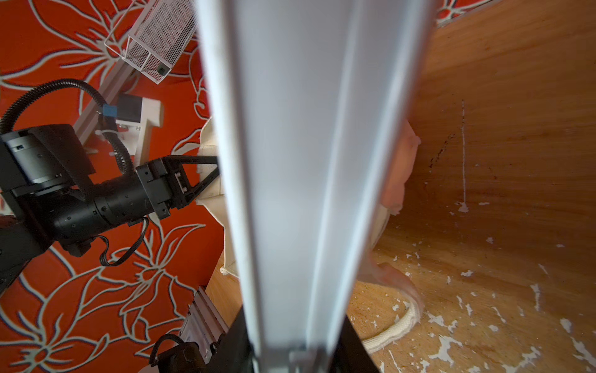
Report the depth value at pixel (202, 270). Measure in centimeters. Approximately 65.0 centimeters.
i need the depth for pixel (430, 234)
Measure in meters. Depth: 0.289 meters.
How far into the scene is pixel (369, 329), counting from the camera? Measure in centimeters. I'd say 29.1 centimeters.
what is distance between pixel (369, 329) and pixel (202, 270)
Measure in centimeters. About 53.1 centimeters apart.
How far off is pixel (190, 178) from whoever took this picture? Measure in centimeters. The camera is 32.3 centimeters from pixel (190, 178).
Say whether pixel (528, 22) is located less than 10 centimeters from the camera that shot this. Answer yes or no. no
